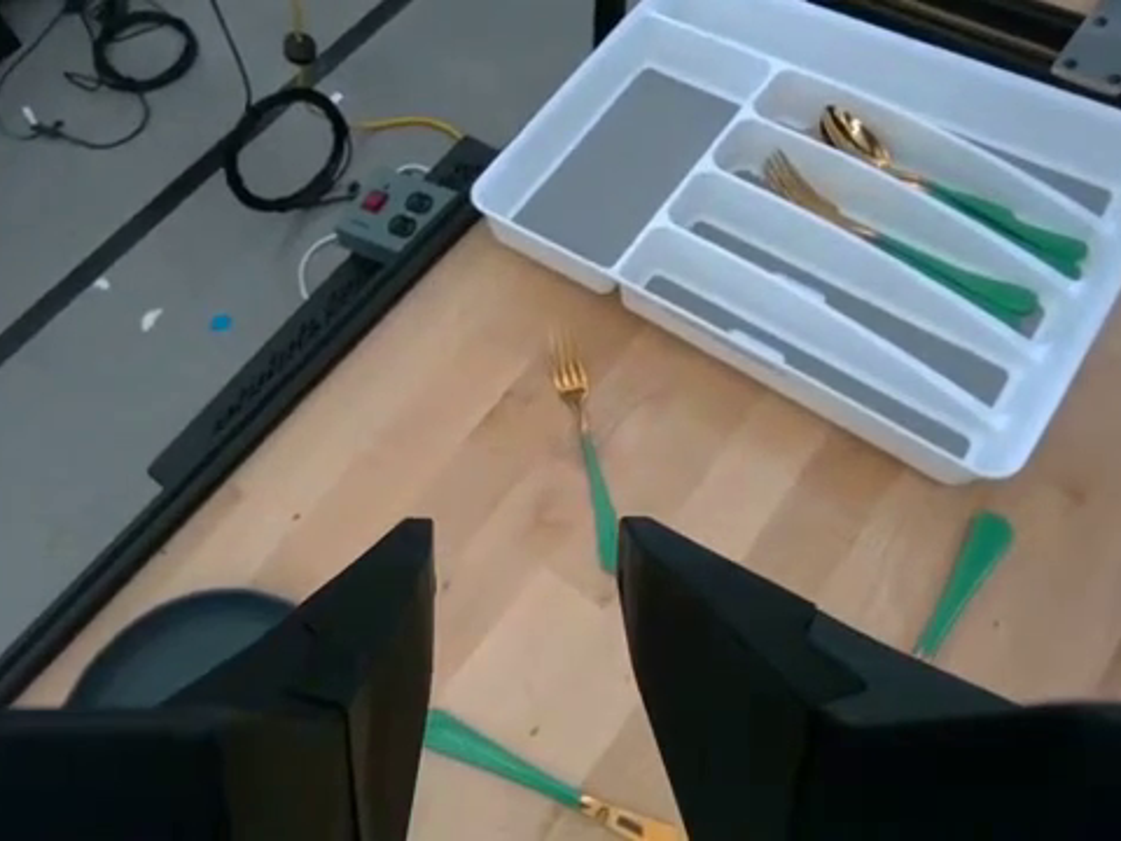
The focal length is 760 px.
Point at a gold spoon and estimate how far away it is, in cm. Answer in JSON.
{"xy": [848, 136], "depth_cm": 54.4}
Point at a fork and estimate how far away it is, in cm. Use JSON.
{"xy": [998, 295], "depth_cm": 50.9}
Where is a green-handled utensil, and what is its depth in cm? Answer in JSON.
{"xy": [454, 739], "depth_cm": 43.6}
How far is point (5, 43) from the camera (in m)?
2.096
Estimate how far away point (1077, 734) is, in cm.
3.6
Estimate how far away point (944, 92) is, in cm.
56.2
